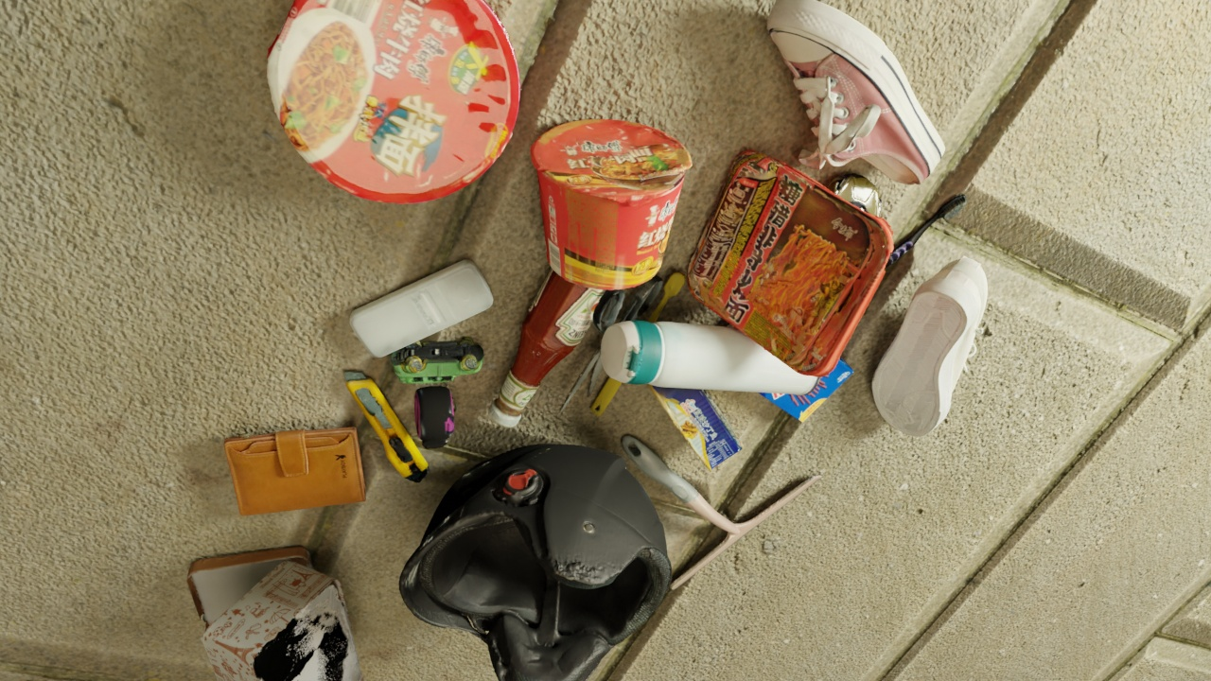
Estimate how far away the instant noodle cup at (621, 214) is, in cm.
77.4
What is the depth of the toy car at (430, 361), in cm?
86.9
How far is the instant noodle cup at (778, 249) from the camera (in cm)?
83.2
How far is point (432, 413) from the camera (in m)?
0.874
